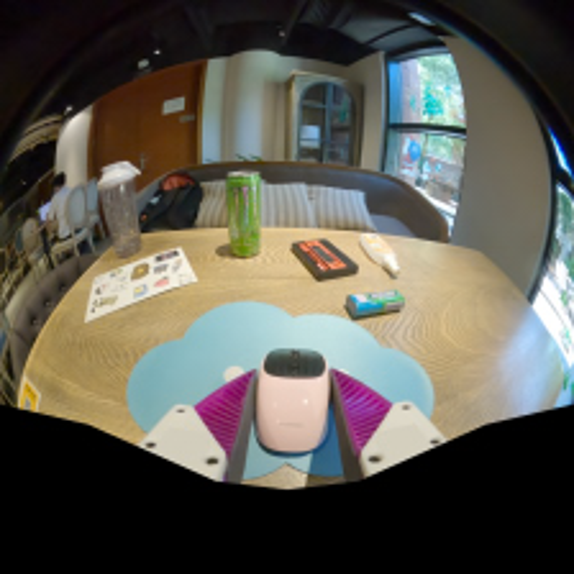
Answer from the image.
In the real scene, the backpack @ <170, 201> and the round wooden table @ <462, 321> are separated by 1393 mm, point to point.
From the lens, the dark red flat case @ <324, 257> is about 391 mm away.
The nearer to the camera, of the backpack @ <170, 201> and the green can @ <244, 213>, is the green can.
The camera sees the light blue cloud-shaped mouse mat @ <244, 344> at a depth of 241 mm.
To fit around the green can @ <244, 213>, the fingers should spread 54 mm.
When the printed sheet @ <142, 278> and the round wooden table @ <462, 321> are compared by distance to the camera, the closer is the round wooden table.
